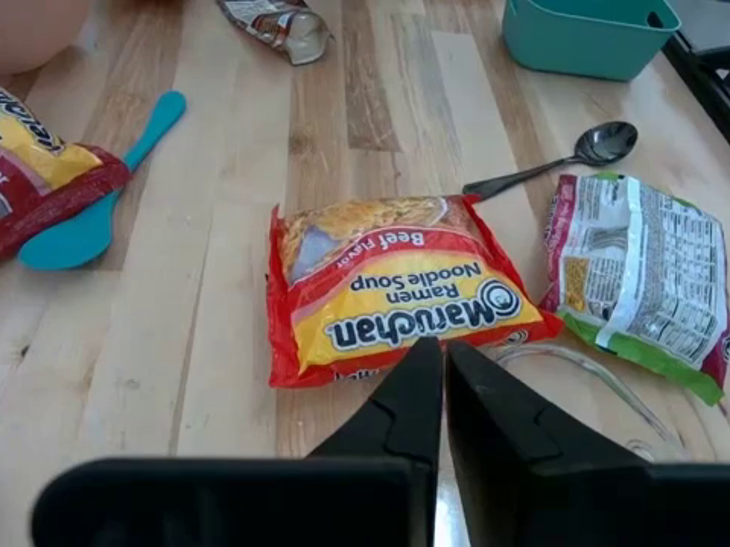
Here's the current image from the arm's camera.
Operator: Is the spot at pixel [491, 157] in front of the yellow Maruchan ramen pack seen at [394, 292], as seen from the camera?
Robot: No.
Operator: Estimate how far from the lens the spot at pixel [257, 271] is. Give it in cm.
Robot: 29.4 cm.
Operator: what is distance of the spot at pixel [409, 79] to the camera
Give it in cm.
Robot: 42.9 cm.
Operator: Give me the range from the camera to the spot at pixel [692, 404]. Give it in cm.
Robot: 27.4 cm.
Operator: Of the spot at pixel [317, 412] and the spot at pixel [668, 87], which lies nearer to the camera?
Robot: The spot at pixel [317, 412].
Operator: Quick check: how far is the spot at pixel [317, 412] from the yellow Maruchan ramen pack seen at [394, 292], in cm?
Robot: 7.1 cm.
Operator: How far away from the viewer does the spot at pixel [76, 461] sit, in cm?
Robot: 22.4 cm.
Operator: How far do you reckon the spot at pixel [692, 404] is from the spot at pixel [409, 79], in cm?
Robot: 32.8 cm.
